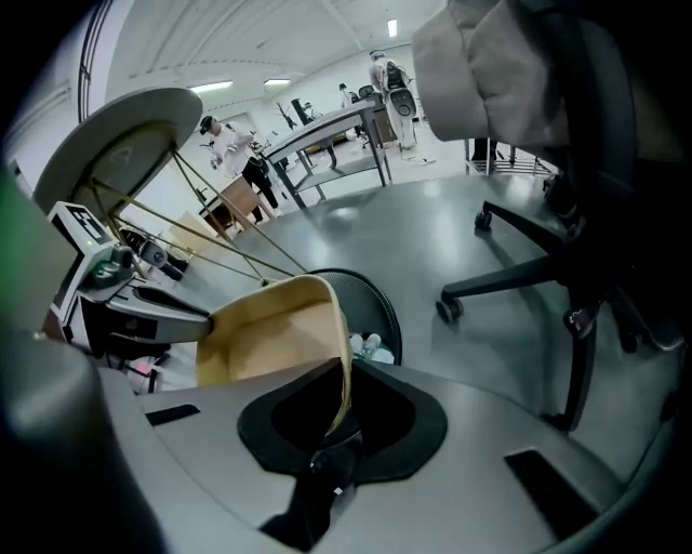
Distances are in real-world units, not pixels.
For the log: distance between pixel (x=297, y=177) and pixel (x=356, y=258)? 3.56 m
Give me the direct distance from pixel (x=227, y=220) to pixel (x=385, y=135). 2.74 m
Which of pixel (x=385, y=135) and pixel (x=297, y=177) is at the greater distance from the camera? Pixel (x=297, y=177)
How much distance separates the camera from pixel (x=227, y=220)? 1.58 m
